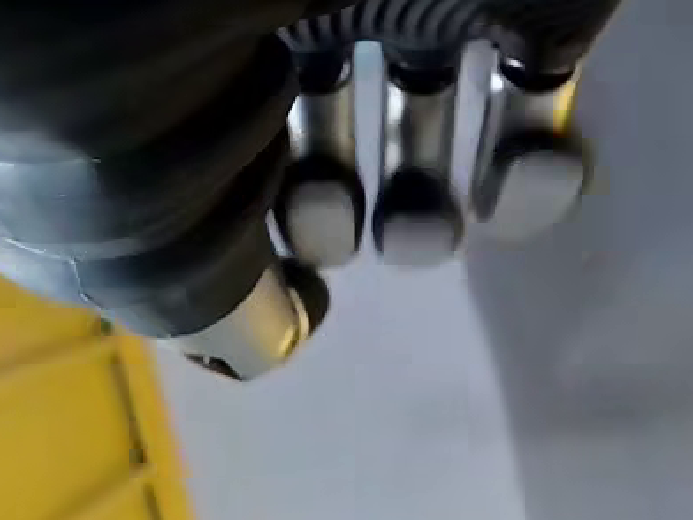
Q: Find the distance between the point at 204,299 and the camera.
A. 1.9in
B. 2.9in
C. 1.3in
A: B
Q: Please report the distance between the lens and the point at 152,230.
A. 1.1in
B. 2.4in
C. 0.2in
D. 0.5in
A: B
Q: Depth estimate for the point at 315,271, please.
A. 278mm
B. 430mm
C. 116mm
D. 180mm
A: C
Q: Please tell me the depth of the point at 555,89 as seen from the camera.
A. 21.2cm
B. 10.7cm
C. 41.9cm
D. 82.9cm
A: B
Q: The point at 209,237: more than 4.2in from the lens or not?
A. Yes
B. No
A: B
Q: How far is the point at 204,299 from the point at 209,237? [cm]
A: 1.0cm
